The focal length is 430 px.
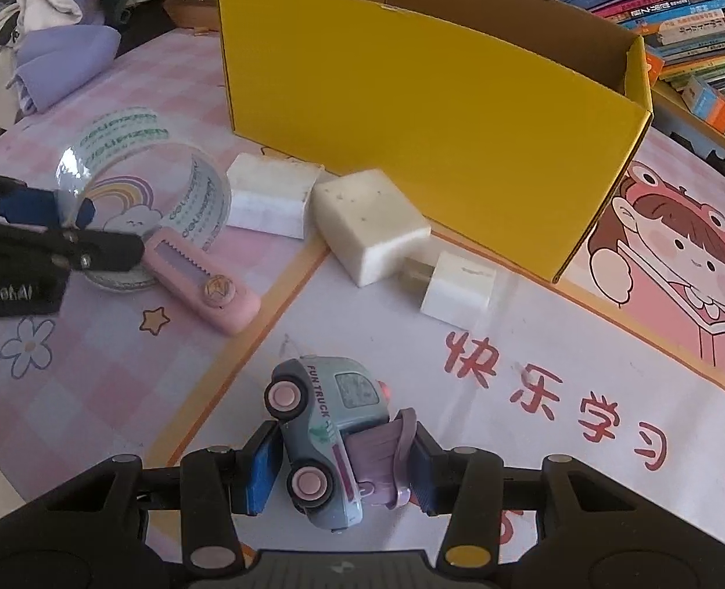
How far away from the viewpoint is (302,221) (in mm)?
219

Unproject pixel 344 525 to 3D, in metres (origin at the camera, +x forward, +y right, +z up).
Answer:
(0.109, -0.005, -0.064)

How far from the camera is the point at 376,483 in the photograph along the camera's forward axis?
0.372 feet

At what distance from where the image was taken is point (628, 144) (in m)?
0.153

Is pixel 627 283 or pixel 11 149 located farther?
pixel 11 149

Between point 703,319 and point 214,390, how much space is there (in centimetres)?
31.2

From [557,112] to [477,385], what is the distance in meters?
0.128

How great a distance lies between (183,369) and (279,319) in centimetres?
5.1

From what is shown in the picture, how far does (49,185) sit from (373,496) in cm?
30.7

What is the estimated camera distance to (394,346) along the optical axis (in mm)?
201

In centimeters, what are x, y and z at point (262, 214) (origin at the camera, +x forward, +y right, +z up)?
(22.2, -5.2, 4.3)

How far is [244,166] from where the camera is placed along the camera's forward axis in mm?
228

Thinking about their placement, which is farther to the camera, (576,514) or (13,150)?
(13,150)

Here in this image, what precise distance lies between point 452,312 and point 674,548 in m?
0.158

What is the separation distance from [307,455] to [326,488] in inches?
0.43

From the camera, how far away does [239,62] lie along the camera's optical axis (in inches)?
9.37

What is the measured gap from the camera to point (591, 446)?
178 millimetres

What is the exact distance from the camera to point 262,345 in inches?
7.66

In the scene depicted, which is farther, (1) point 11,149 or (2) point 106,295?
(1) point 11,149

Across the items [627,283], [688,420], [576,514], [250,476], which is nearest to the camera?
[576,514]

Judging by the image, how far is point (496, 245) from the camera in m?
0.236

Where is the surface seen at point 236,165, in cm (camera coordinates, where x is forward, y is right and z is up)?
(22.8, -6.9, 7.3)

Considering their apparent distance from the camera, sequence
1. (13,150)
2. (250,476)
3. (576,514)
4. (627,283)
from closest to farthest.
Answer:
1. (576,514)
2. (250,476)
3. (627,283)
4. (13,150)
